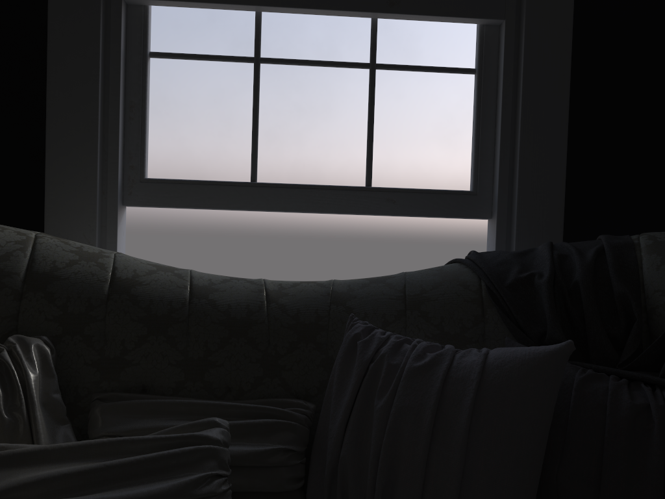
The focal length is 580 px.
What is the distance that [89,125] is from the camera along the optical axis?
199 centimetres

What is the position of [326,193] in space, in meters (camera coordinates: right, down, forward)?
(-0.02, -0.25, 2.12)

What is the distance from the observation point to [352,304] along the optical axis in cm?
158

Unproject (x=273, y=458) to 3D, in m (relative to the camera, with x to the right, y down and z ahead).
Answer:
(-0.13, 0.44, 1.29)

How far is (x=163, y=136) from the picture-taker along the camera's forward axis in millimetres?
2110

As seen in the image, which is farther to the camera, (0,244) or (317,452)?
(0,244)

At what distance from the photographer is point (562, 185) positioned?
2092mm

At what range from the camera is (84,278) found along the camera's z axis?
1503 millimetres

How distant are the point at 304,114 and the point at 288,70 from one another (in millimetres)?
169

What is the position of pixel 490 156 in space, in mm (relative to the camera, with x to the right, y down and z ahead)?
(592, -392, 2156)

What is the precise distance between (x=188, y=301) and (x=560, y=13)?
5.42 ft

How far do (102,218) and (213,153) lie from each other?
46 centimetres

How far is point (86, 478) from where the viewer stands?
1.04m

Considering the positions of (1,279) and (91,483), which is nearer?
(91,483)

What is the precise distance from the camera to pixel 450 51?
2161mm

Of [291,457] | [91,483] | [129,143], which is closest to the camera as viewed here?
[91,483]

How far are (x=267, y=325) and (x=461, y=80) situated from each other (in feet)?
4.10

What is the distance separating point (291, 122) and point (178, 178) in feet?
1.52

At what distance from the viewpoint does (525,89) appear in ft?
6.79

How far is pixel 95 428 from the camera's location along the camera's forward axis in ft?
4.33

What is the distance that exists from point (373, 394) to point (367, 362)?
7 centimetres

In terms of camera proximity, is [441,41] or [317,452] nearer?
[317,452]

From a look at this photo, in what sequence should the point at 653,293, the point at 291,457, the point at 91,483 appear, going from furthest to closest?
the point at 653,293 → the point at 291,457 → the point at 91,483
